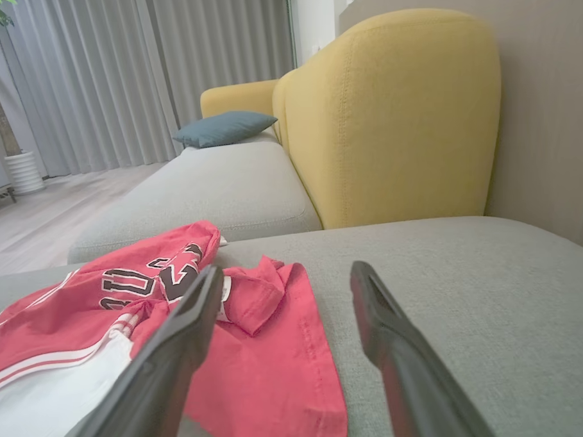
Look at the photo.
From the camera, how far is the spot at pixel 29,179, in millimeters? It's roughly 2910 millimeters from the lens.
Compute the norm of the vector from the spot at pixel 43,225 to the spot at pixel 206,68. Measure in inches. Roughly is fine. Roughly 92 inches in a straight line.
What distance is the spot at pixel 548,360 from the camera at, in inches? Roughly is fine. Close to 9 inches.
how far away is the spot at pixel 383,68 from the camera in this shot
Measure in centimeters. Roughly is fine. Depth: 52 centimeters.
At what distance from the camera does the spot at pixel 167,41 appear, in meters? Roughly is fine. 3.35 meters from the camera.
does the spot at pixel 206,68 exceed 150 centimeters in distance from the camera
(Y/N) Y.
